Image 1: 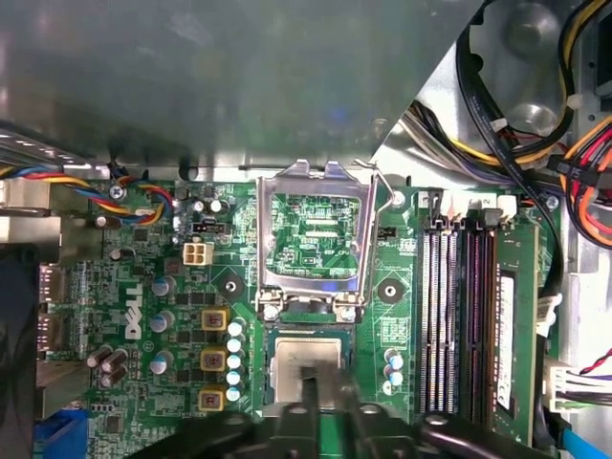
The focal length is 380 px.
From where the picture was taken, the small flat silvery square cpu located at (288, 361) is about 6.8 inches away.
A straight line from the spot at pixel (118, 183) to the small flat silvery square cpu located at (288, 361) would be 4.3 inches long.
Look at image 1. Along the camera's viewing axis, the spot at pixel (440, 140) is 6.5 inches out.
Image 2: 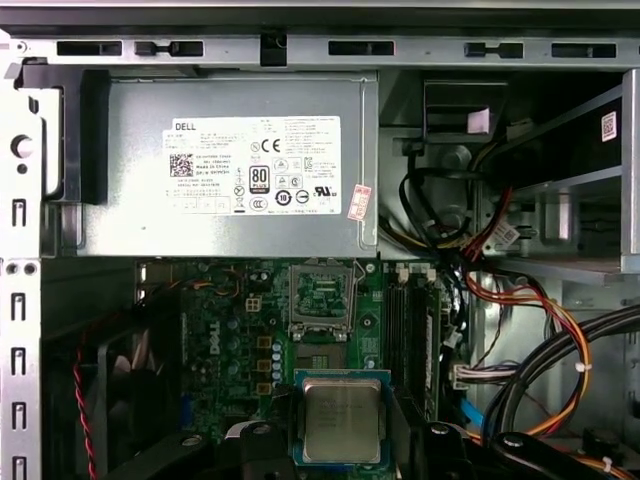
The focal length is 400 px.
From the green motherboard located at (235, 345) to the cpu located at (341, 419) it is 6.9 inches.
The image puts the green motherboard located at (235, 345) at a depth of 12.1 inches.
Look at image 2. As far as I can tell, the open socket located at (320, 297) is 12.4 inches from the camera.
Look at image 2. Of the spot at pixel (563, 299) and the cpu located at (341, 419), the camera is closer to the cpu located at (341, 419).
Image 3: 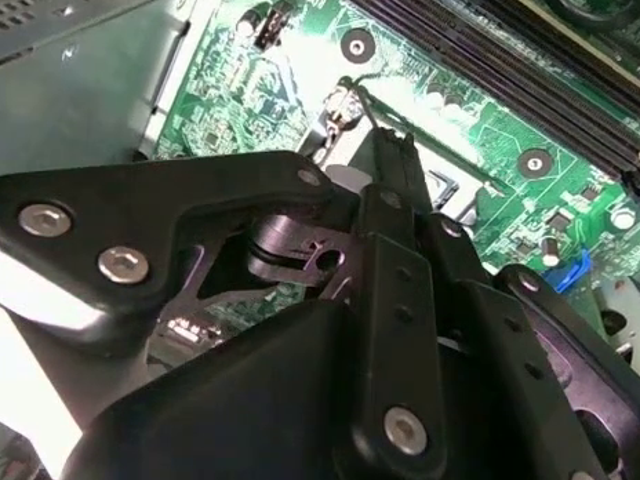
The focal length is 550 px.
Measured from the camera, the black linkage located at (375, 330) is 3.1 inches away.
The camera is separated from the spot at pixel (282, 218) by 4.3 inches.
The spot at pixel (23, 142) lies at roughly 5.5 inches from the camera.
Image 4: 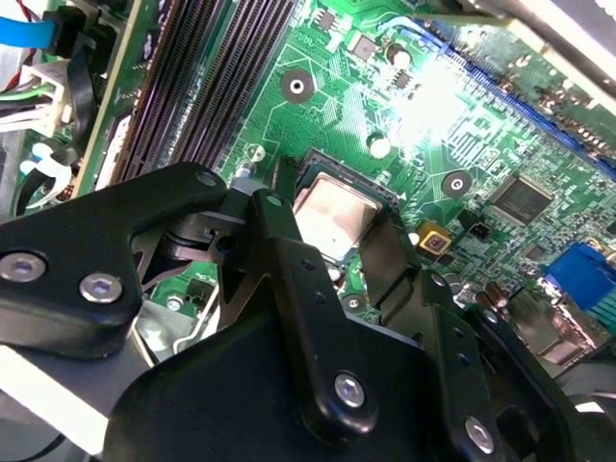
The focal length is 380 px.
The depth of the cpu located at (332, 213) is 6.1 inches.
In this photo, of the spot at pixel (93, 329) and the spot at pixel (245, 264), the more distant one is the spot at pixel (245, 264).
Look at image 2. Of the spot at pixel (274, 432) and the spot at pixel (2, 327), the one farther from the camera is the spot at pixel (2, 327).
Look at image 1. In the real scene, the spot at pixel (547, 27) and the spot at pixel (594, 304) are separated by 5.6 inches, point to point.
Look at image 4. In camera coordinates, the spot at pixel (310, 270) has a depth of 3.4 inches.
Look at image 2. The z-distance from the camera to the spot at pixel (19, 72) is 6.3 inches.
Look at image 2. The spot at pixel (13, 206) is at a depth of 6.2 inches.
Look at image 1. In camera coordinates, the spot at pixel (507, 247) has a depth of 6.3 inches.
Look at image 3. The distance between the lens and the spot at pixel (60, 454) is 2.7 inches.
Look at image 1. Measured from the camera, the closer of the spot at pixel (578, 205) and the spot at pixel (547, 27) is the spot at pixel (578, 205).
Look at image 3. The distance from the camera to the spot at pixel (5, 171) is 5.5 inches.
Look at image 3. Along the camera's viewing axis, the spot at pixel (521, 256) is 8.4 inches out.
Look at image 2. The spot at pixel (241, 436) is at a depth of 4.2 inches.
